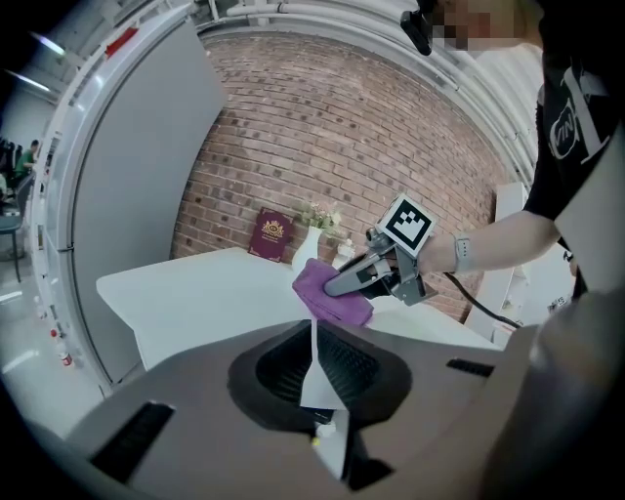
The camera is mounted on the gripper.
<question>the camera and the point at (329,130) less than 100 cm apart?</question>
<answer>Yes</answer>
<question>What is the depth value of the point at (200,185)?</question>
<answer>The depth is 63.7 cm.</answer>
<question>Who is nearer to the camera, the point at (336,329) or the point at (371,135)?</question>
<answer>The nearer one is the point at (336,329).</answer>
<question>Of the point at (365,336) and the point at (353,247), which lies nearer to the camera?</question>
<answer>That would be the point at (365,336).</answer>
<question>What is the depth value of the point at (408,152)?</question>
<answer>It's about 70.0 cm away.</answer>
<question>how far is it the point at (329,130) to the point at (353,247)</question>
<answer>Straight line: 63.6 cm.</answer>
